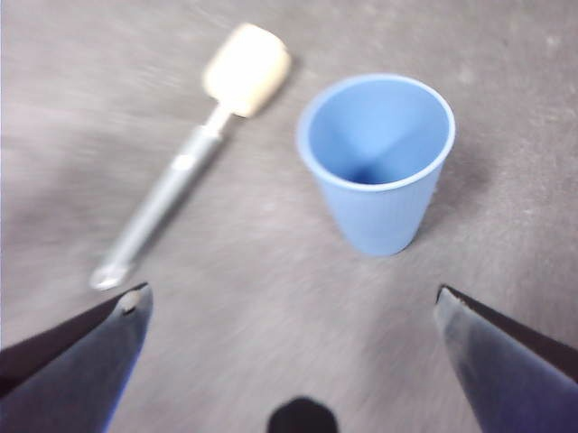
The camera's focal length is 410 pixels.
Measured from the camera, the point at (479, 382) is 9.0 cm away.
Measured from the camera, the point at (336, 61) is 42.1 cm away.
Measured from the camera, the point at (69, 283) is 34.5 cm away.
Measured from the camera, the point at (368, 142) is 28.2 cm away.
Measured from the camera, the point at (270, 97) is 41.4 cm away.
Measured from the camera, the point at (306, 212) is 33.5 cm away.
